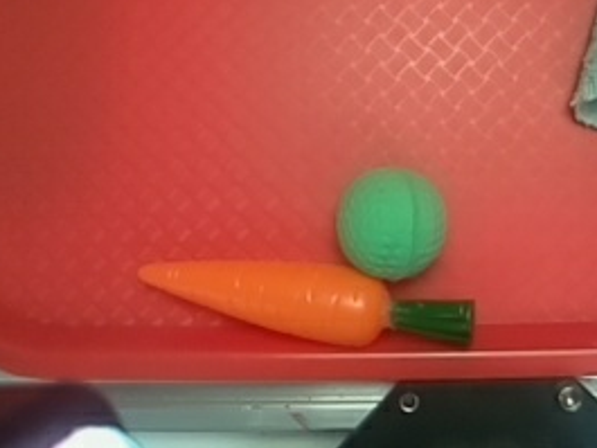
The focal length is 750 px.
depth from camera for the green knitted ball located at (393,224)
10.4 inches
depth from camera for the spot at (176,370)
11.4 inches
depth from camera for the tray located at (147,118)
12.0 inches
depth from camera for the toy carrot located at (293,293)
11.0 inches
